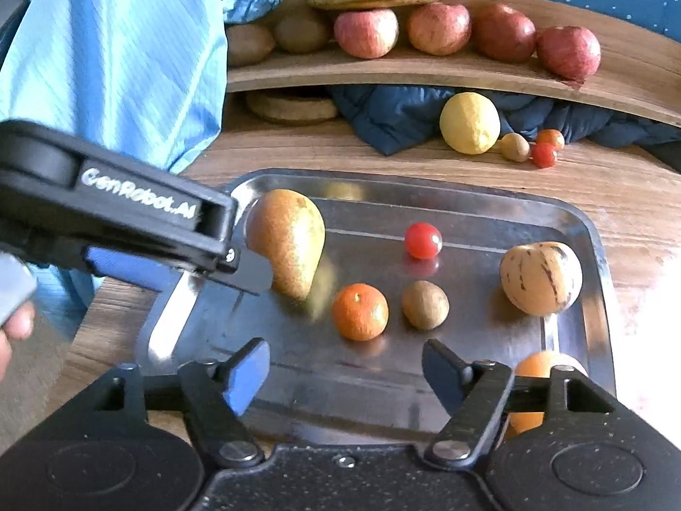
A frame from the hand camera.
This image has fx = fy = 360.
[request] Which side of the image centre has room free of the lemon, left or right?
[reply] left
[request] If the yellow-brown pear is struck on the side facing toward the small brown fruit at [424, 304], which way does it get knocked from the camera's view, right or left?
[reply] left
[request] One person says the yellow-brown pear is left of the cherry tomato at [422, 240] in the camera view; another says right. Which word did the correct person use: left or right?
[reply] left
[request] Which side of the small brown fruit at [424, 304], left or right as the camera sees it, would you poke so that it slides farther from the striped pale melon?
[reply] right
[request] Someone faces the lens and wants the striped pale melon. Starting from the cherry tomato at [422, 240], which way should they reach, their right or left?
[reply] left
